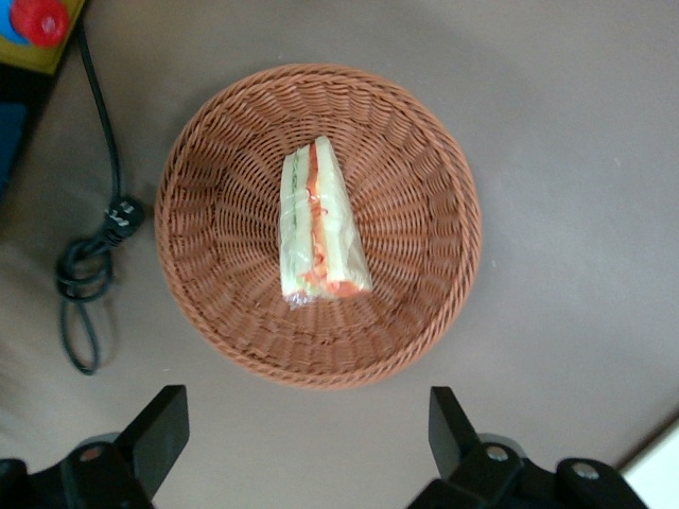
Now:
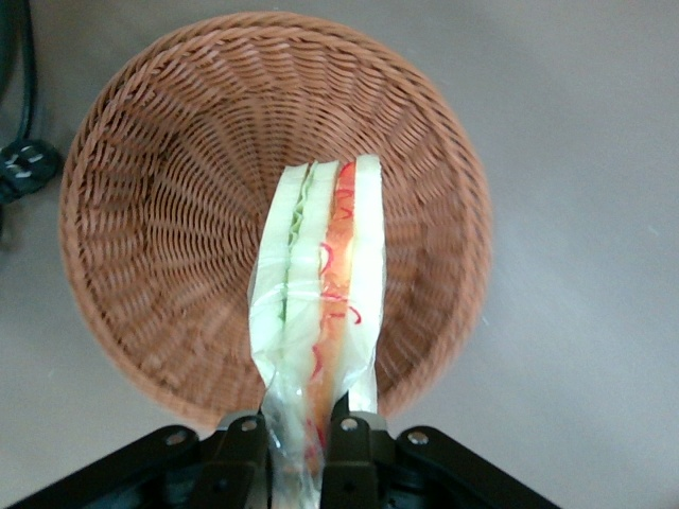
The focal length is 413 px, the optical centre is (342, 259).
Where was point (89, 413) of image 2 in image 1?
[200, 395]
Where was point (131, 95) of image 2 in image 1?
[191, 149]
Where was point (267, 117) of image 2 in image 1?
[290, 141]
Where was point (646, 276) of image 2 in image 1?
[619, 200]
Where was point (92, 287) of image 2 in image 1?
[189, 294]
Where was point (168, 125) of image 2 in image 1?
[218, 164]
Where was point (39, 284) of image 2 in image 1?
[146, 303]
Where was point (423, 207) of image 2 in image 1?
[422, 183]
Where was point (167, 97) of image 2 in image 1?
[215, 144]
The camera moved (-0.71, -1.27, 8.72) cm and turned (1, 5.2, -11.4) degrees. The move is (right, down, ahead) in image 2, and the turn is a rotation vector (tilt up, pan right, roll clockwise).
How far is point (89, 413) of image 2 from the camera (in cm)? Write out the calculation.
Same point in image 1: (200, 395)
Lens distortion: small
Without the rotation = (200, 395) rotated by (-1, -5.2, 11.4) degrees = (130, 373)
Shift in x = 130 - 89 = 41 px
Pixels from centre = 130 - 342 = -212 px
Depth = (focal length · move right - pixels from centre · move ahead) / shift = (413 · (-0.71) - (-212) · 8.72) / 41 = (-293.23 - (-1848.64)) / 41 = 1555.41 / 41 = 37.9 cm
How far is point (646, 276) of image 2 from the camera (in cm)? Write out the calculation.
Same point in image 1: (619, 200)
Lens distortion: small
Without the rotation = (619, 200) rotated by (-1, -5.2, 11.4) degrees = (573, 259)
Shift in x = 573 - 646 = -73 px
Pixels from centre = 573 - 342 = 231 px
Depth = (focal length · move right - pixels from centre · move ahead) / shift = (413 · (-0.71) - 231 · 8.72) / (-73) = (-293.23 - 2014.32) / (-73) = -2307.55 / (-73) = 31.6 cm
